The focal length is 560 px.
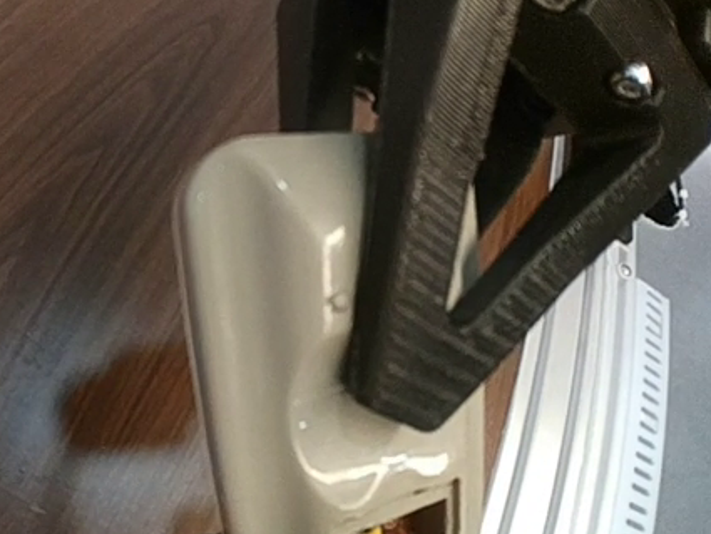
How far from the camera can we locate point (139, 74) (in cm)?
32.5

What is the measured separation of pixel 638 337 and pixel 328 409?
0.363m

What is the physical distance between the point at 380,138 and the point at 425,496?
2.16 inches

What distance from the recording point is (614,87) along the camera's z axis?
0.259 feet

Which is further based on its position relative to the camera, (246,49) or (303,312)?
(246,49)

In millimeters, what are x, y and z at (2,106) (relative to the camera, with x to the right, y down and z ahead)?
(-207, -97, 278)

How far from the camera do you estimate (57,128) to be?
285 mm

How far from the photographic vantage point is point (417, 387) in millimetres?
73

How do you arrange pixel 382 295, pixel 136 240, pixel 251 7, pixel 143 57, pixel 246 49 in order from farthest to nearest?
1. pixel 251 7
2. pixel 246 49
3. pixel 143 57
4. pixel 136 240
5. pixel 382 295

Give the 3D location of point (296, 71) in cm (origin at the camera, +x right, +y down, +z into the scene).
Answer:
(-1.0, -3.5, 9.7)

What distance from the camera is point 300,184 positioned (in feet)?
0.234

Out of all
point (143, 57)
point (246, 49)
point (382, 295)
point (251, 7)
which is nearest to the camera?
point (382, 295)

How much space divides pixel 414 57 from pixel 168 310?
221mm

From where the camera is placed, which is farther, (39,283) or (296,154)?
(39,283)

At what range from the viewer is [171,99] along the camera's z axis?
0.324m

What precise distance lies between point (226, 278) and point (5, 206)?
0.246 m

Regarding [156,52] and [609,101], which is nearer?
[609,101]

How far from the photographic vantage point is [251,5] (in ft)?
1.302

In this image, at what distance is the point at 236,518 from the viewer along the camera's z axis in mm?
74

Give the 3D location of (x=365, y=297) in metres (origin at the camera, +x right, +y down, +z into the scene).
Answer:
(0.001, 0.004, 0.071)

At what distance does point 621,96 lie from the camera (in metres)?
0.080

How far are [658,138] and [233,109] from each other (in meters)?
0.295

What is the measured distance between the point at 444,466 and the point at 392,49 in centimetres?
6.2
